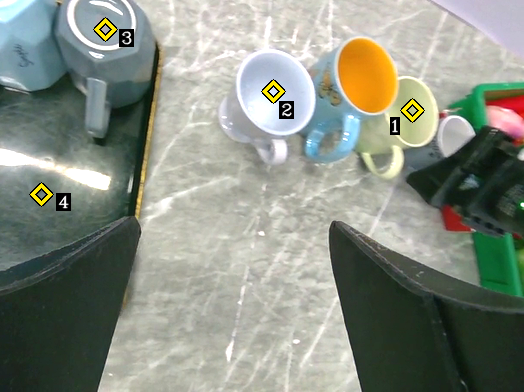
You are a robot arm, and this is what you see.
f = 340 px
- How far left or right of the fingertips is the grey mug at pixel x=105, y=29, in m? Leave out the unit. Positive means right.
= -0.101
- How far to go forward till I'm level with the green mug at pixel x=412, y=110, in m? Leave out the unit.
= 0.280
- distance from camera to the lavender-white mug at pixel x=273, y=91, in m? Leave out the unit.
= 0.365
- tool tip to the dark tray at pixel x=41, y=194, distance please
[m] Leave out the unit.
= 0.260
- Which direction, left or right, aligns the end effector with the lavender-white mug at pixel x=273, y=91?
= right
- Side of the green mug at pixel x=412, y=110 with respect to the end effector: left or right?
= right
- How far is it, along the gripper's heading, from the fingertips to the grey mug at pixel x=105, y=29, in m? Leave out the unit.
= 0.166
